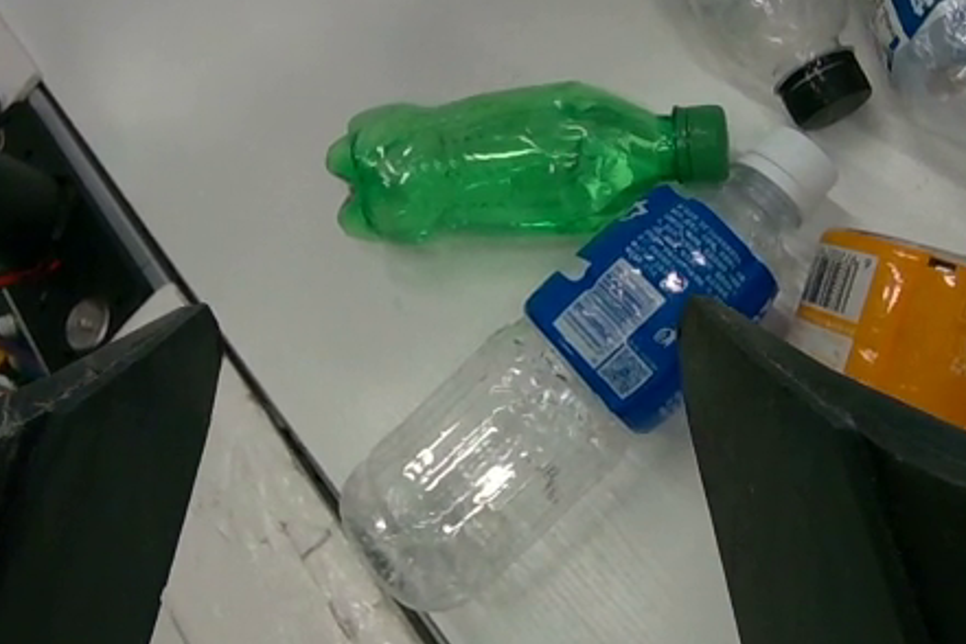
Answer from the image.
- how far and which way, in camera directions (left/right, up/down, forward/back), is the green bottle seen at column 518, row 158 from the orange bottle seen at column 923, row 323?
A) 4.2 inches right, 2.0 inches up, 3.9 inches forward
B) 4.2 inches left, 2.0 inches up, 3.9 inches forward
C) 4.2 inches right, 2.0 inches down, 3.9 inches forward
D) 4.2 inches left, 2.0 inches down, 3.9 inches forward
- B) 4.2 inches left, 2.0 inches up, 3.9 inches forward
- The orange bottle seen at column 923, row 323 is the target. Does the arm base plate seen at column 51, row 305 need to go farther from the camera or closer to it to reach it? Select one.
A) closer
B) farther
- A) closer
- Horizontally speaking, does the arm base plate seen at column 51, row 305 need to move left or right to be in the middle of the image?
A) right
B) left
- A) right
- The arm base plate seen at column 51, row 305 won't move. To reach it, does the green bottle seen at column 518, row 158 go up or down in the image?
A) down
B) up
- A) down
